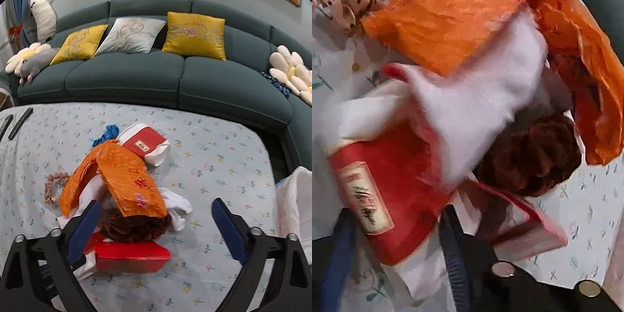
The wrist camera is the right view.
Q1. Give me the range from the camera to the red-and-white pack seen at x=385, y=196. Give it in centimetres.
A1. Approximately 10.3 centimetres.

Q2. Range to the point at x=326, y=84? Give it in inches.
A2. About 5.4 inches.

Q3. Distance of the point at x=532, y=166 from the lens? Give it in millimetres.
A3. 168 millimetres from the camera.

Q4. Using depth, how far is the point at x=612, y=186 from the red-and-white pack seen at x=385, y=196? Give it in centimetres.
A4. I get 35.5 centimetres.

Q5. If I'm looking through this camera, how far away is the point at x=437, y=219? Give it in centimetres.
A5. Looks like 11.8 centimetres.

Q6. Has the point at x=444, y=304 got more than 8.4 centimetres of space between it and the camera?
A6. Yes

